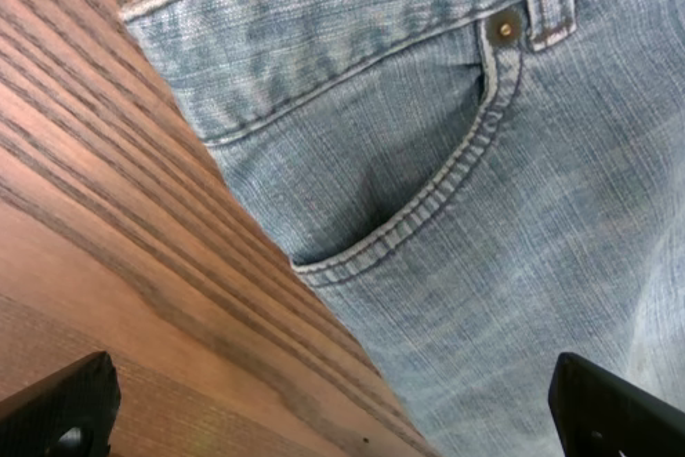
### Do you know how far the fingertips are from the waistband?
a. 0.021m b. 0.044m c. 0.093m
c. 0.093m

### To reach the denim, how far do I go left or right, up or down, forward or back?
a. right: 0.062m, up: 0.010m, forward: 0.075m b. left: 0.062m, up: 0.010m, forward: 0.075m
a. right: 0.062m, up: 0.010m, forward: 0.075m

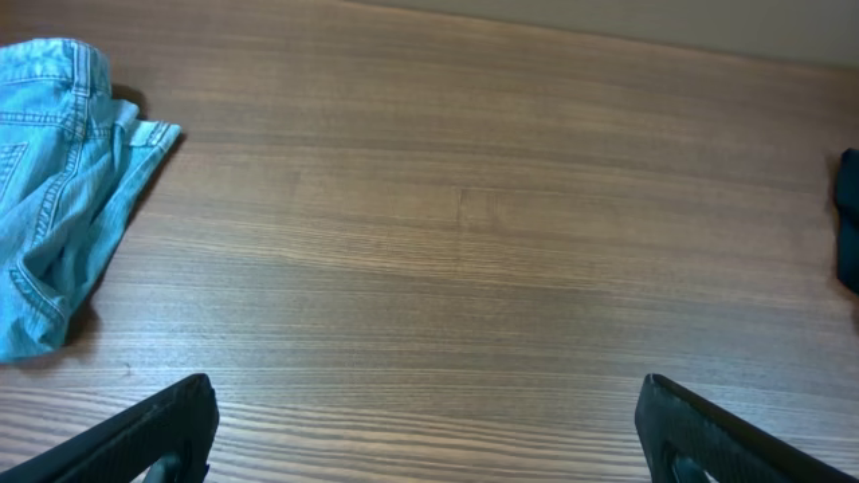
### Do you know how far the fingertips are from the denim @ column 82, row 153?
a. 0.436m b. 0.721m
a. 0.436m

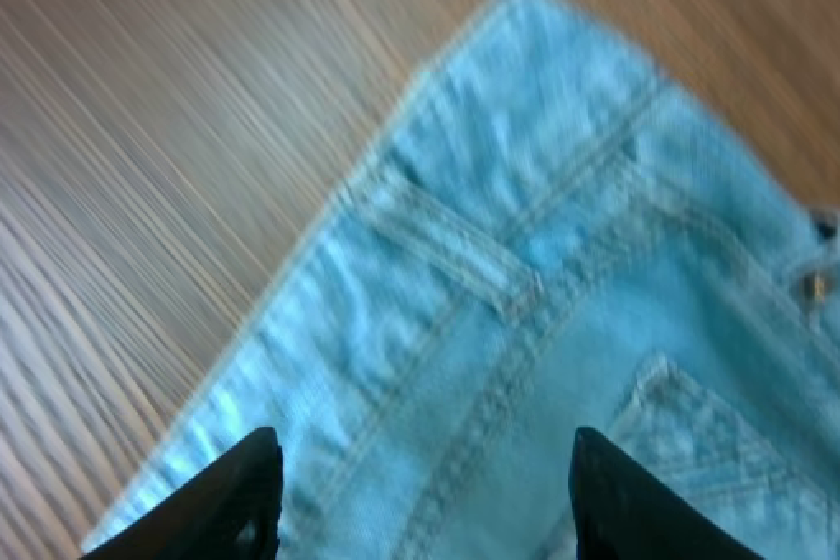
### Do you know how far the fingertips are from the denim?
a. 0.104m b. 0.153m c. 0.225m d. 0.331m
a. 0.104m

